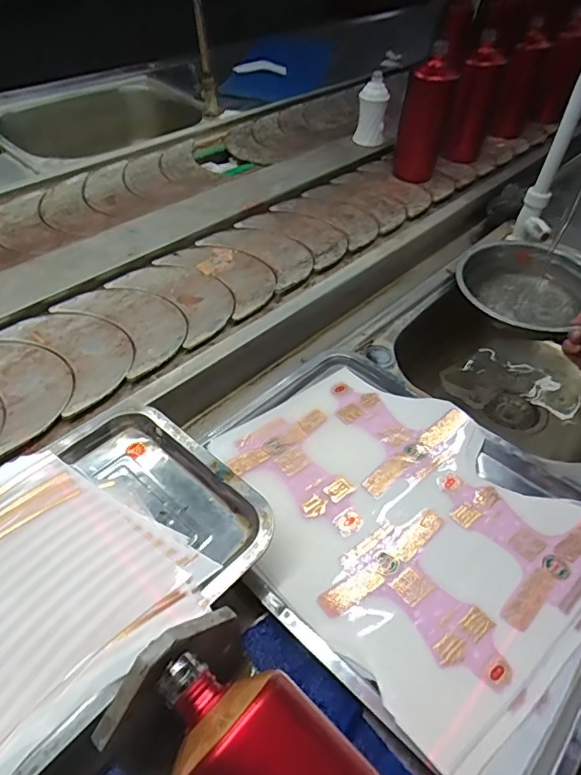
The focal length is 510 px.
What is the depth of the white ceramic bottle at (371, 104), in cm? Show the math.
Edges: (378, 70), (367, 147)
True size: about 15.6 cm
Size in pixels = sqrt((378 - 367)^2 + (147 - 70)^2) = 78 px
Depth = focal length * true size / size in pixels = 510 * 15.6 / 78 = 102.0 cm
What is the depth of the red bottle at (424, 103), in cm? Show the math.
Edges: (443, 40), (407, 182)
True size: about 26.0 cm
Size in pixels = sqrt((443 - 407)^2 + (182 - 40)^2) = 146 px
Depth = focal length * true size / size in pixels = 510 * 26.0 / 146 = 90.8 cm
